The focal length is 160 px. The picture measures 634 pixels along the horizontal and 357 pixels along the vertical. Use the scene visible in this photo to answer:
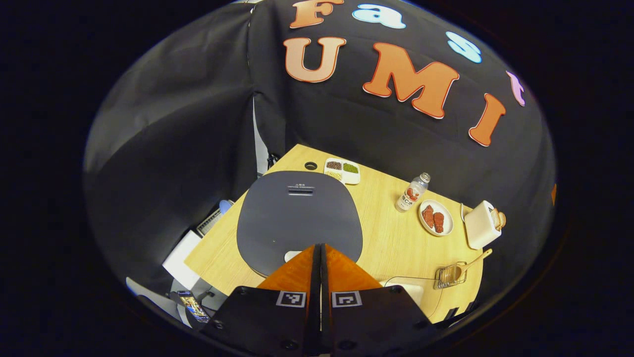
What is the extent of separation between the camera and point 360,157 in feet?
2.490

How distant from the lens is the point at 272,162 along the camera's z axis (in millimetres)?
1227

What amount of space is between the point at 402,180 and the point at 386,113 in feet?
1.205

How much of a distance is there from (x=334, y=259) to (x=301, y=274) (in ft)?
0.108

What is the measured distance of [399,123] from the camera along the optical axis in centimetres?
55.0

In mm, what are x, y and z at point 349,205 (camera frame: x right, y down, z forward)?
(61, 53, 290)

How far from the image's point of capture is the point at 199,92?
17.17 inches

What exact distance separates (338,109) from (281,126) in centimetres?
46.9

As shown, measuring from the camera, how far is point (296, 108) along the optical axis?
75.7cm

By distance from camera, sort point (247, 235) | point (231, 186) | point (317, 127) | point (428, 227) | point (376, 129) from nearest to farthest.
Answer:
point (247, 235), point (428, 227), point (376, 129), point (317, 127), point (231, 186)

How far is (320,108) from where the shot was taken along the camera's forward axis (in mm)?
681

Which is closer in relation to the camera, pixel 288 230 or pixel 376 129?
pixel 288 230

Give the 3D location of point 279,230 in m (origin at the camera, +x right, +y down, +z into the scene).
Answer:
(-0.060, 0.089, 0.234)

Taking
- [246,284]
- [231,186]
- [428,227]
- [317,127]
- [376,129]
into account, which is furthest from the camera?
[231,186]

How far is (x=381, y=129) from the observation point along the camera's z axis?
609mm

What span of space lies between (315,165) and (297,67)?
554 mm

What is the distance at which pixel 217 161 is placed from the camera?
0.807 metres

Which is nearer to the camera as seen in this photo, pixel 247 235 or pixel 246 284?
pixel 247 235

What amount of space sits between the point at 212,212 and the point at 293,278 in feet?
4.018

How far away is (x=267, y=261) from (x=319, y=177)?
0.720 ft

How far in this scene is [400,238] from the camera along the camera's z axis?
0.436m

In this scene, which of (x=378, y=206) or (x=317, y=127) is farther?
(x=317, y=127)

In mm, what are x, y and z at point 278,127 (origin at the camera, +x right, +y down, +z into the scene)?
(-259, -398, 976)
